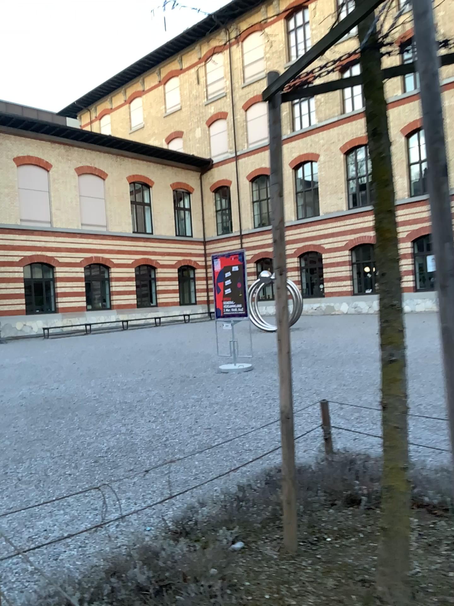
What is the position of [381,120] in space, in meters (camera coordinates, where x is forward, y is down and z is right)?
(2.14, -0.75, 0.66)

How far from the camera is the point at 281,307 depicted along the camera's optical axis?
2553mm

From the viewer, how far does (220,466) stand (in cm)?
445

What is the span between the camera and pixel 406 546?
2268mm

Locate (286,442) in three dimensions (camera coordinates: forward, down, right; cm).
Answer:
(274, 80, 33)

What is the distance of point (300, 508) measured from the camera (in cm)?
315

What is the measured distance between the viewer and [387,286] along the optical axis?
2084 mm

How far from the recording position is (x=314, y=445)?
415 centimetres

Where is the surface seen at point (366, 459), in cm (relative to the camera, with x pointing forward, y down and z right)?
(354, 114, 99)

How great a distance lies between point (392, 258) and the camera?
6.90ft

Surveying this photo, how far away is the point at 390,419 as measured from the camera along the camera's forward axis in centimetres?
220

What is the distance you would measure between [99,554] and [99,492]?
1.31 metres

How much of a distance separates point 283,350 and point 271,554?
106 centimetres

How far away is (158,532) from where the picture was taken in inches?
113

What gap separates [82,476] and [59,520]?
0.93m

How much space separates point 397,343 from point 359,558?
1.28 m
